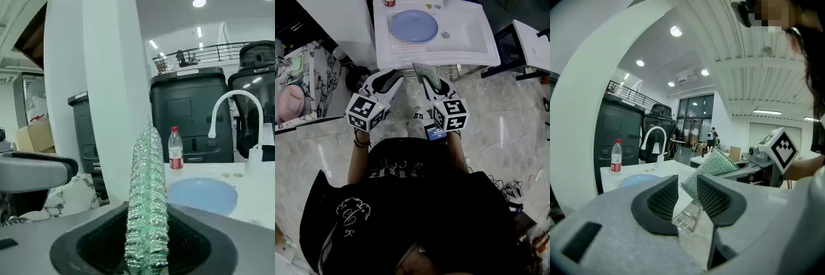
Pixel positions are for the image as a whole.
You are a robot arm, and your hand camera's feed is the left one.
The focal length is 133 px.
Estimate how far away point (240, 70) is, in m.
0.784
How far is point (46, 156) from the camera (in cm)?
12.7
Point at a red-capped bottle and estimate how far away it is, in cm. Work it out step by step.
Position in the image: (175, 147)
Edge pixels: (175, 126), (175, 169)
Size in the image = 169 - 126 = 43 px
Actual size ~ 19.6 cm
Distance from the camera = focal length * actual size / size in the image = 133 * 19.6 / 43 = 60.6 cm
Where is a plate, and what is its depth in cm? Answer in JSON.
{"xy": [203, 196], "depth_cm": 45.3}
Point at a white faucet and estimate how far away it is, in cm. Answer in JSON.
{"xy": [255, 155], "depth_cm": 45.9}
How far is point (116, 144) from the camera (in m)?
0.583
